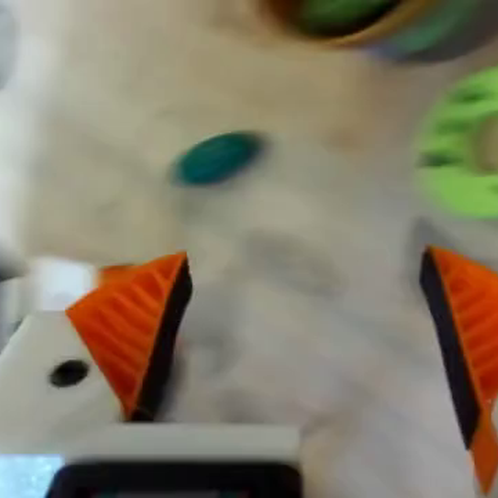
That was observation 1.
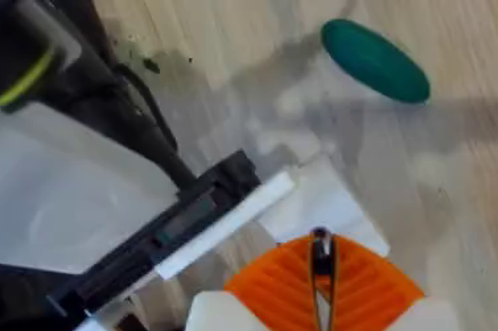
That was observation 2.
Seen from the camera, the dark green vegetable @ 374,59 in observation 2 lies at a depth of 33.6 cm.
